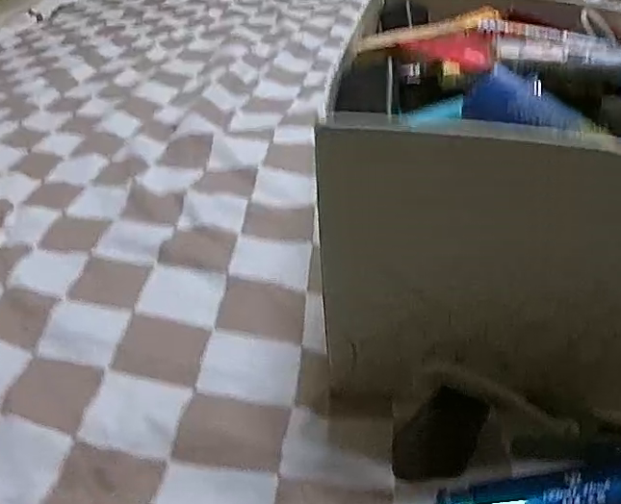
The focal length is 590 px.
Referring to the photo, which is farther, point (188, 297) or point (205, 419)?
point (188, 297)

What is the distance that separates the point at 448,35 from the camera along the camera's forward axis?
11.33 inches

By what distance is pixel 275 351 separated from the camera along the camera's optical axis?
9.57 inches

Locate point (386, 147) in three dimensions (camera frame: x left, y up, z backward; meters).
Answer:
(-0.021, 0.030, -0.167)

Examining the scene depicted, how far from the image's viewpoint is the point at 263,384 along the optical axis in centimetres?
22.7

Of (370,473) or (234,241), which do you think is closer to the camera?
(370,473)

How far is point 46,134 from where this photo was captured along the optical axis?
0.447m

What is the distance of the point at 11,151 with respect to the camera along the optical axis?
418 mm

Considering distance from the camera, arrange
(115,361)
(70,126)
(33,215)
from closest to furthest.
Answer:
(115,361) → (33,215) → (70,126)

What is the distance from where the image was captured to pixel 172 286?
27.9 centimetres

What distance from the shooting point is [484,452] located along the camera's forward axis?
18.8 centimetres

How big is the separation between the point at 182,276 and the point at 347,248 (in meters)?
0.122

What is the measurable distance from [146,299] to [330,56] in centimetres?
39.9

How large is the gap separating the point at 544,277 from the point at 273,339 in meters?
0.118

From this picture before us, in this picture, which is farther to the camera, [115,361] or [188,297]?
[188,297]

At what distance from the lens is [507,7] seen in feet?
1.196

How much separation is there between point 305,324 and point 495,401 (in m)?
0.094

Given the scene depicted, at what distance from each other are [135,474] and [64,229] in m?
0.184

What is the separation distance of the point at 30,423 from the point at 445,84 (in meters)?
0.208

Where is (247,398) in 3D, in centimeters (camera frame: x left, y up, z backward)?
(2.5, -5.5, -21.9)

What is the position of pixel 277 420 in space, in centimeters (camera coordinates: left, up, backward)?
(1.3, -6.1, -21.0)

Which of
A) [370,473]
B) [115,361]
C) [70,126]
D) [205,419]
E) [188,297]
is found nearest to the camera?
[370,473]

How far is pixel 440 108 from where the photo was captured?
219 millimetres
